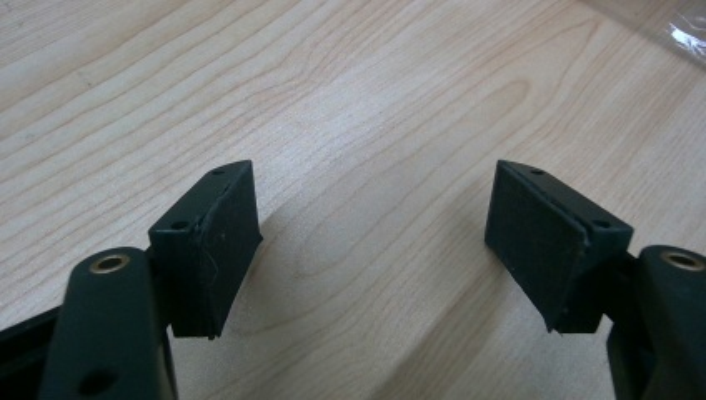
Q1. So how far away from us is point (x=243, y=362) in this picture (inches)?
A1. 3.5 inches

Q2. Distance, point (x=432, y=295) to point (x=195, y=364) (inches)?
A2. 2.5 inches

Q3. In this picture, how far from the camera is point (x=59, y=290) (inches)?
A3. 3.8 inches

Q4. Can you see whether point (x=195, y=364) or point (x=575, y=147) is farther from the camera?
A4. Point (x=575, y=147)

